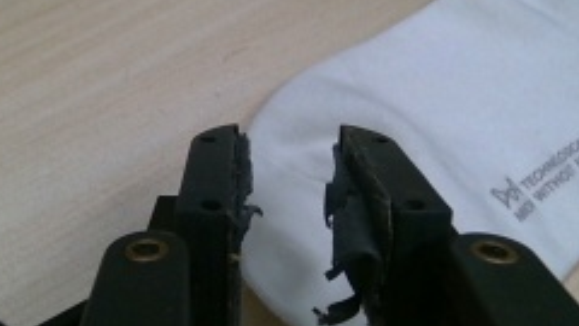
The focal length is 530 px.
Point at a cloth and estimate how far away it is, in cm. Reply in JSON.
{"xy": [546, 85], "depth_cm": 16.1}
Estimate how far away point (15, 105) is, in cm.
13.5
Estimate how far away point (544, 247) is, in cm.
13.4
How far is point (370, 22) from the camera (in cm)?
16.5
